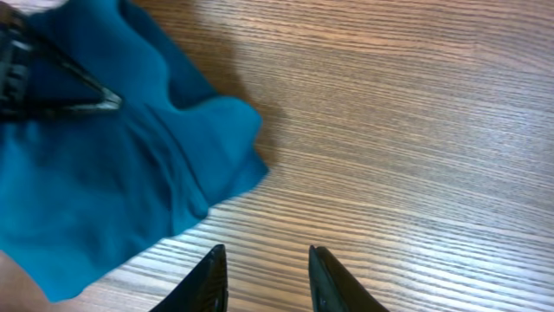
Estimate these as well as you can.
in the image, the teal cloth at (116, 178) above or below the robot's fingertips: above
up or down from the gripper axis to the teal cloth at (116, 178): down
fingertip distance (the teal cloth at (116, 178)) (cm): 19.6
